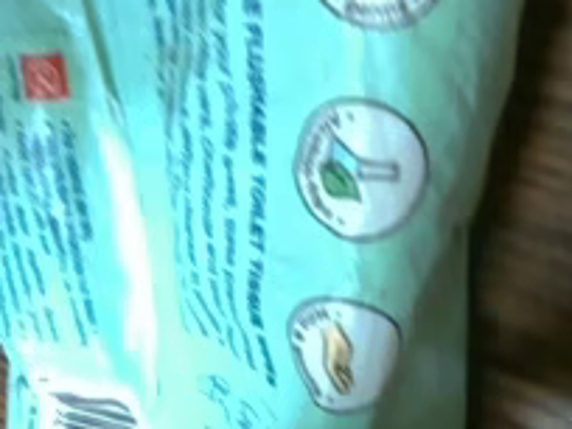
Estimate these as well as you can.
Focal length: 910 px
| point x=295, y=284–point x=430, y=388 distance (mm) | 20 |
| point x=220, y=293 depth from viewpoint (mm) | 98 |
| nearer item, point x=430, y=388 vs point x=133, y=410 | point x=430, y=388 |
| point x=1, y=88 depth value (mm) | 106 |
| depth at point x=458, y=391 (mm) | 101 |
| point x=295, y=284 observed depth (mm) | 89 |
